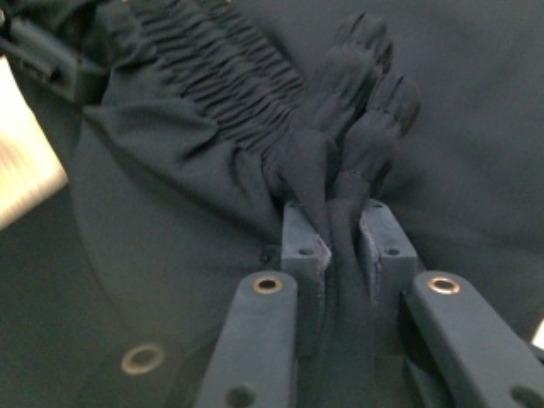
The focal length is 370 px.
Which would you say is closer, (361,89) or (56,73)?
(361,89)

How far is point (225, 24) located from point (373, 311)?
0.536 ft

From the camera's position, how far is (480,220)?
6.72 inches

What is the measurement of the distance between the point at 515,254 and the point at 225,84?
0.515ft

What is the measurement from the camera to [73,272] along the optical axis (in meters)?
0.207

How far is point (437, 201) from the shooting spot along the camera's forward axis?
0.176m

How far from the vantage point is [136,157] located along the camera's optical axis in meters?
0.171

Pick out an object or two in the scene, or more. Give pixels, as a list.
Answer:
- elastic band (198,70)

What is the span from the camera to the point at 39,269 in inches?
8.39

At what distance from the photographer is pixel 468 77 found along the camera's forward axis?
0.205 m

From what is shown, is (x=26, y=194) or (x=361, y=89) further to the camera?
(x=26, y=194)

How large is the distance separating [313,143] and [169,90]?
0.093 metres

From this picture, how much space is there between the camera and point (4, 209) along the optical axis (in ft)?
0.785

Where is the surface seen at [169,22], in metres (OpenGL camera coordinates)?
(-0.049, 0.087, -0.182)

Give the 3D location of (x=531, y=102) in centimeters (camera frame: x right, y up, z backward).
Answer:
(14.3, 5.6, -19.2)

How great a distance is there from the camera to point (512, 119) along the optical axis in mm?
189

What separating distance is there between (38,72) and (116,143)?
4.4cm
